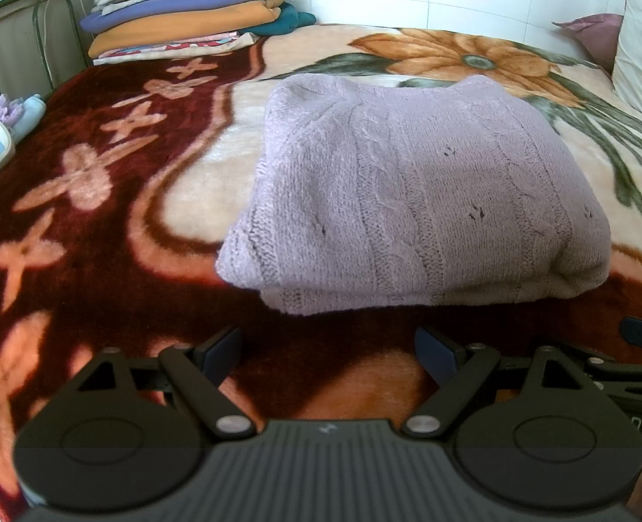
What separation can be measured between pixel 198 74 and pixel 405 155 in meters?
0.50

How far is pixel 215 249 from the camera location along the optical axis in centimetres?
18.8

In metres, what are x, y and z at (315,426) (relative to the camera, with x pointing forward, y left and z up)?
(0.062, 0.001, -0.035)

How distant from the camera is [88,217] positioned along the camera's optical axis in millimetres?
215

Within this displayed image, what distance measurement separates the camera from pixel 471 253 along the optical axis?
137 mm

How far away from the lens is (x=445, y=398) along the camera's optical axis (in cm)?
6.9

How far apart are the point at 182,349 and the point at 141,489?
6.3 centimetres

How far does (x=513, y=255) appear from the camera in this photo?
135 mm

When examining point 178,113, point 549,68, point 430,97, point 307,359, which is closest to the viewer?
point 307,359

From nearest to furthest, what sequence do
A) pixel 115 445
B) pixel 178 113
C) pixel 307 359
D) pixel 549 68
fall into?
pixel 115 445 → pixel 307 359 → pixel 178 113 → pixel 549 68

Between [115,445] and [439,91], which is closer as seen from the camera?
[115,445]

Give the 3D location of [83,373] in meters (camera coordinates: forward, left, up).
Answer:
(0.071, 0.069, -0.033)

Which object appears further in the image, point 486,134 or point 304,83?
point 304,83

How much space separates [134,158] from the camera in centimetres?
27.5

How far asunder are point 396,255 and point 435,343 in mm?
42

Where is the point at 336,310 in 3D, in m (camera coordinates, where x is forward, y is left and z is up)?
(0.160, -0.008, -0.025)

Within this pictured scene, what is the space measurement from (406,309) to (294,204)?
80 millimetres

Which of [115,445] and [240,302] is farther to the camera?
[240,302]

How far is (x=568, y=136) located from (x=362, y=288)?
13.58 inches

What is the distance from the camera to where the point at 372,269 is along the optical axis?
138 millimetres

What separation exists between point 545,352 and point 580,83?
80.5cm

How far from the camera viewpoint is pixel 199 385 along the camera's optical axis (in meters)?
0.08

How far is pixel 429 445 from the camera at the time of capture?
0.173ft
